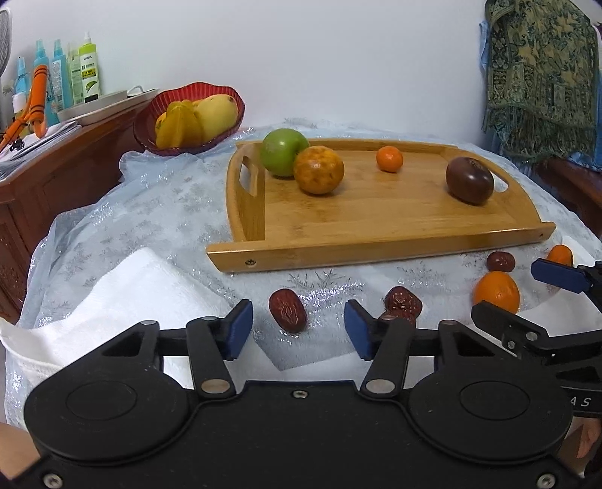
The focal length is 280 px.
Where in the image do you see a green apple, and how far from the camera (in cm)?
[282,151], 30.0 cm

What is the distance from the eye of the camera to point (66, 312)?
0.18 metres

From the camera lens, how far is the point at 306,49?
0.58 meters

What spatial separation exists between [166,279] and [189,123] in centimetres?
32.7

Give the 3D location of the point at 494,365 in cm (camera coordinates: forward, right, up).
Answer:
(5.8, 5.5, -3.6)

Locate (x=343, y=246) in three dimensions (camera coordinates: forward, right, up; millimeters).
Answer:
(207, 32, -8)

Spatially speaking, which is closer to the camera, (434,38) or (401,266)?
(401,266)

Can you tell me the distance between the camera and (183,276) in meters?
0.18

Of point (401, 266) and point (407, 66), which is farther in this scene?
point (407, 66)

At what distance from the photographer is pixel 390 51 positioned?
0.58m

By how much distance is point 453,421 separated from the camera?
43mm

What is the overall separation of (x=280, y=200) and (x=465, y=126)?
2.415 feet

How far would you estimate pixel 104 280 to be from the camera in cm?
16.5

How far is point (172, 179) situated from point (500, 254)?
402 mm

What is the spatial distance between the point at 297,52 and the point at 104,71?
548 millimetres

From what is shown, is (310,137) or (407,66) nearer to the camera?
(310,137)

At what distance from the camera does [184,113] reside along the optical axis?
38.1cm

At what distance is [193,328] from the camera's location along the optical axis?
93mm
